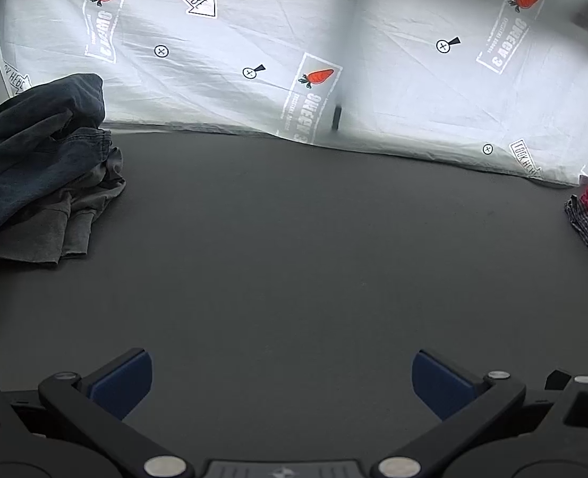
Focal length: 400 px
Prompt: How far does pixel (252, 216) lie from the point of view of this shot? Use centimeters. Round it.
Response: Close to 64 centimeters.

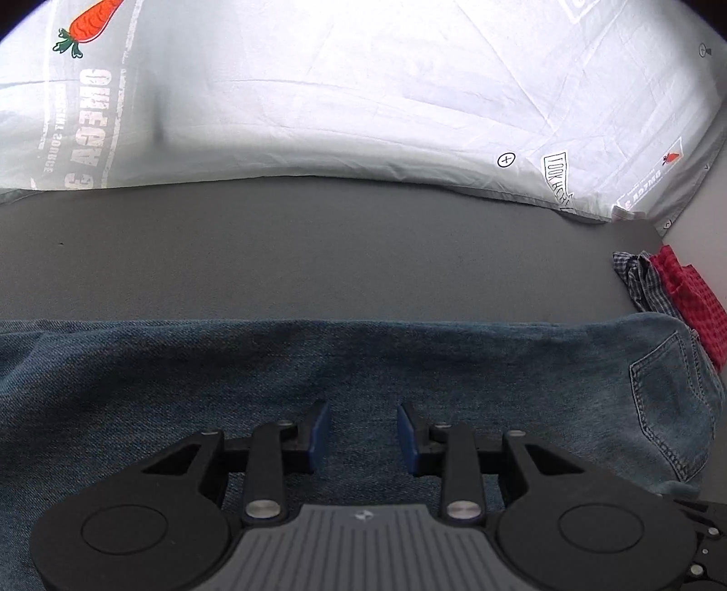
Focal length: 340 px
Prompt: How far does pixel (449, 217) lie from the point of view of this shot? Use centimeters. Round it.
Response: Close to 33 centimeters.

